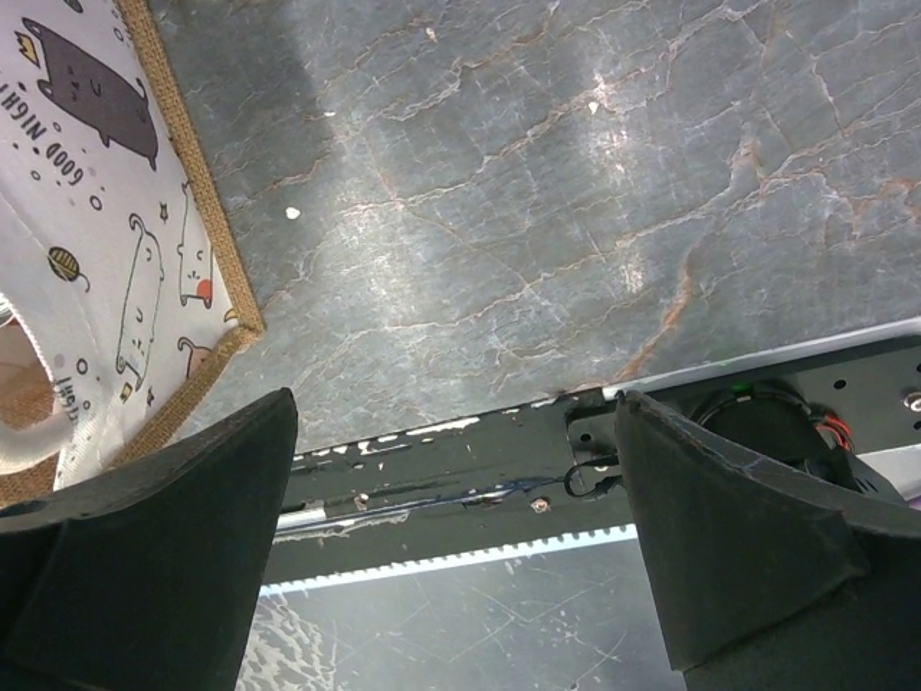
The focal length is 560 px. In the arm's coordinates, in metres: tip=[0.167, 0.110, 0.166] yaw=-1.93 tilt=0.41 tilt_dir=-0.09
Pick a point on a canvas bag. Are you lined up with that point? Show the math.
Canvas bag: pixel (112, 288)
Where the gripper would land: (490, 232)
Gap right in the image ≈ -0.137 m
Gap up in the image ≈ 0.004 m
Image right, in the arm's axes = (cos(yaw), sin(yaw)) = (cos(-1.93), sin(-1.93)) = (-0.352, -0.936)
Image up, in the arm's axes = (-sin(yaw), cos(yaw)) = (0.936, -0.352)
Move = gap right × image right + gap up × image up = -0.137 × (-0.352, -0.936) + 0.004 × (0.936, -0.352) = (0.052, 0.127) m
Goal = tip + move = (0.167, 0.110) + (0.052, 0.127) = (0.219, 0.237) m
Length of the move = √(0.052² + 0.127²) = 0.137 m
Lined up (within 0.02 m)? 0.137 ≥ 0.02, so no
